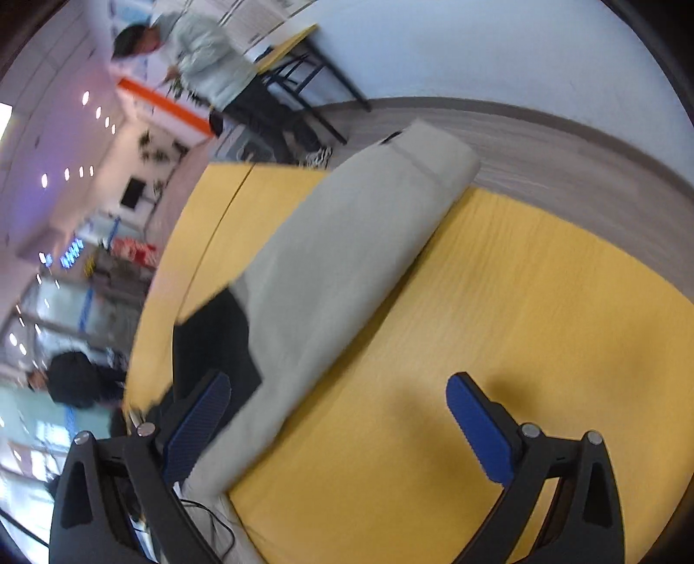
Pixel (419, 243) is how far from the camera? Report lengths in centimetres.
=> about 17.5 cm
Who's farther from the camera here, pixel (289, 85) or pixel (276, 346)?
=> pixel (289, 85)
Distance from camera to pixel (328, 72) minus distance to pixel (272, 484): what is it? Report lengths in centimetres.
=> about 102.1 cm
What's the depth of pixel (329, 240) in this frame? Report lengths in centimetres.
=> about 21.7 cm
